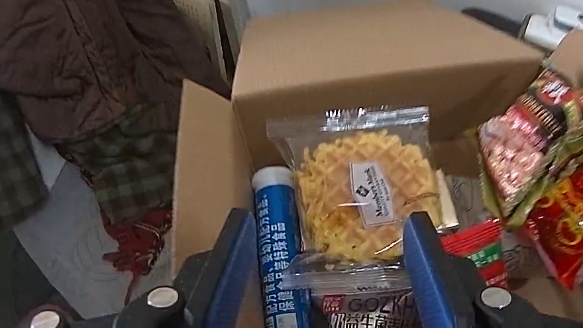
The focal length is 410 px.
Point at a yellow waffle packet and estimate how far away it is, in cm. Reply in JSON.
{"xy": [360, 196], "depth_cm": 21.9}
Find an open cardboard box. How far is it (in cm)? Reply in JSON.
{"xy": [221, 169], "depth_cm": 20.9}
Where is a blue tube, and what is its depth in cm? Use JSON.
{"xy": [274, 272], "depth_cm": 23.2}
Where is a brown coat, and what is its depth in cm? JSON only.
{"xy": [49, 24], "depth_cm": 48.5}
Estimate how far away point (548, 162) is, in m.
0.199
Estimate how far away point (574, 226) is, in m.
0.206
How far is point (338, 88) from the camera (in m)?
0.263
